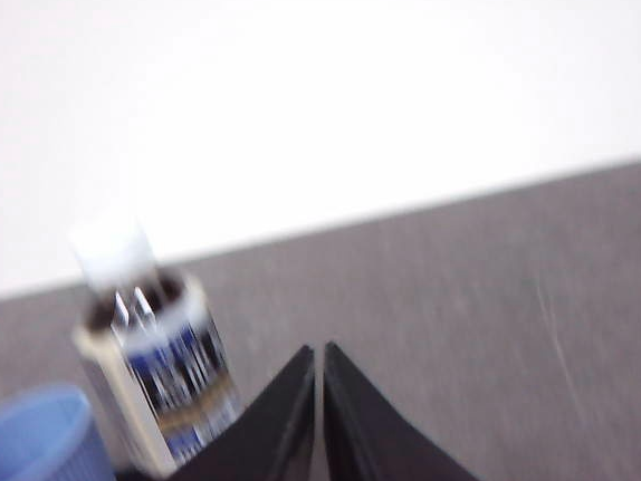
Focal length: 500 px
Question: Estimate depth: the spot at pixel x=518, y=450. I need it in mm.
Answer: Along the camera's viewing axis, the spot at pixel x=518, y=450 is 320 mm out.

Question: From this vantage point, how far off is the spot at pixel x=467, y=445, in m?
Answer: The camera sees the spot at pixel x=467, y=445 at a depth of 0.331 m.

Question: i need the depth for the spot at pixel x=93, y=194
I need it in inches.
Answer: Along the camera's viewing axis, the spot at pixel x=93, y=194 is 28.3 in out.

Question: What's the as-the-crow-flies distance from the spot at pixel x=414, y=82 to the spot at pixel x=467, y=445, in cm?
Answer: The spot at pixel x=467, y=445 lies at a distance from the spot at pixel x=414, y=82 of about 47.8 cm.

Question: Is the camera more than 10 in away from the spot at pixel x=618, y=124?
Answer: Yes.

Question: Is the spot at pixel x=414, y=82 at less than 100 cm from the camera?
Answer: Yes.

